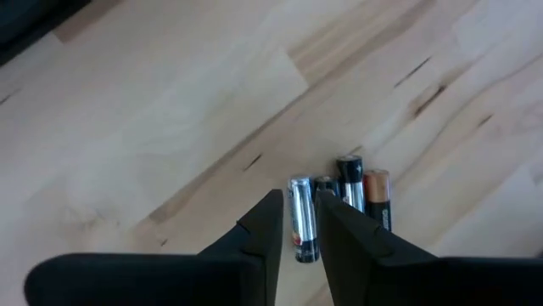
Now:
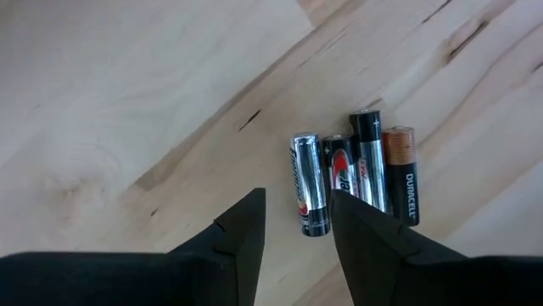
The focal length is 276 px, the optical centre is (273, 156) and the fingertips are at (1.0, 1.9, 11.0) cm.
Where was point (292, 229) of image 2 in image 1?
[288, 256]
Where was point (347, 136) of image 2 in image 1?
[334, 178]
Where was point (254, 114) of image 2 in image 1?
[257, 157]
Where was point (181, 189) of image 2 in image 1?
[190, 222]
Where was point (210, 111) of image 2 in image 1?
[219, 154]
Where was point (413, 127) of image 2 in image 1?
[388, 171]
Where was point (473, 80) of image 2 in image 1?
[435, 131]
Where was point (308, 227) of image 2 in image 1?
[301, 255]
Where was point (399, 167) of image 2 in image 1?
[376, 204]
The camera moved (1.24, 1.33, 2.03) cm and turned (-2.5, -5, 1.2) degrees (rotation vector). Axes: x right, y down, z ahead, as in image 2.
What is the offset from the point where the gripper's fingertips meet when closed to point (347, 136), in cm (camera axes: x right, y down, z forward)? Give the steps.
Match in image 1: (334, 178)
Lens distortion: small
With the camera's turn undone = (334, 178) rotated by (2.5, 5, -1.2) degrees = (360, 165)
Disparity in y = 165 - 136 = 29 px
Pixels from centre = 165 - 156 = 9 px
Depth = (focal length * move down - pixels from centre * move ahead) / disparity = (276 * 1.33 - 9 * 2.03) / 29 = (367.08 - 18.27) / 29 = 348.81 / 29 = 12.0 cm
Right of the camera = (x - centre x) * depth / focal length = (347 - 273) * 12.0 / 276 = 3.2 cm
Down from the camera = (y - centre y) * depth / focal length = (136 - 156) * 12.0 / 276 = -0.9 cm
From the fingertips = (right, down, depth) - fingertips = (3.2, -0.9, 12.0) - (1.0, 1.9, 11.0) = (2.2, -2.8, 1.0) cm
Between the fingers? no
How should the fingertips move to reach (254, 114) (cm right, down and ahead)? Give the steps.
Match in image 1: (257, 157)
Lens distortion: small
With the camera's turn undone = (257, 157) rotated by (2.5, 5, -1.2) degrees = (281, 145)
Disparity in y = 145 - 114 = 31 px
Pixels from centre = 145 - 156 = -11 px
Depth = (focal length * move down - pixels from centre * move ahead) / disparity = (276 * 1.33 - (-11) * 2.03) / 31 = (367.08 - (-22.33)) / 31 = 389.41 / 31 = 12.6 cm
Right of the camera = (x - centre x) * depth / focal length = (254 - 273) * 12.6 / 276 = -0.9 cm
Down from the camera = (y - centre y) * depth / focal length = (114 - 156) * 12.6 / 276 = -1.9 cm
From the fingertips = (right, down, depth) - fingertips = (-0.9, -1.9, 12.6) - (1.0, 1.9, 11.0) = (-1.9, -3.8, 1.6) cm
Between the fingers? no
